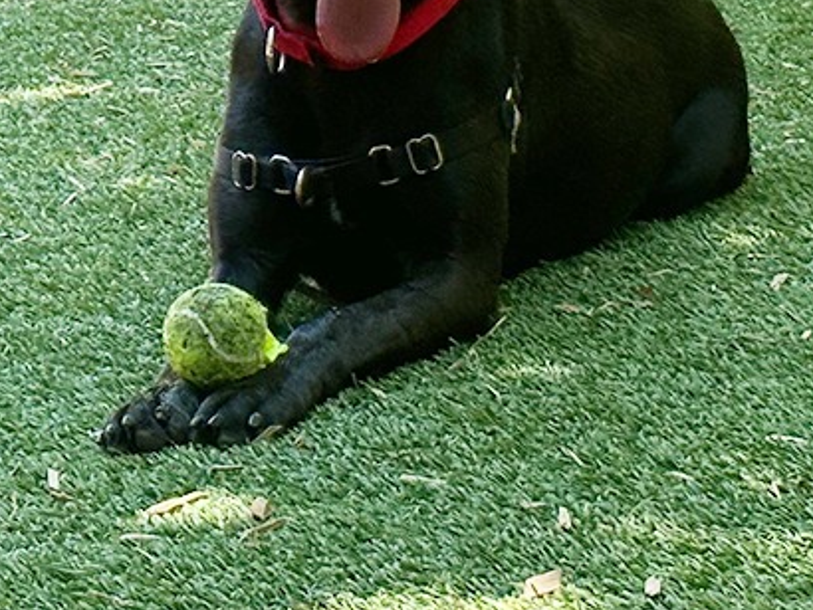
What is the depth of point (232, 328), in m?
3.59
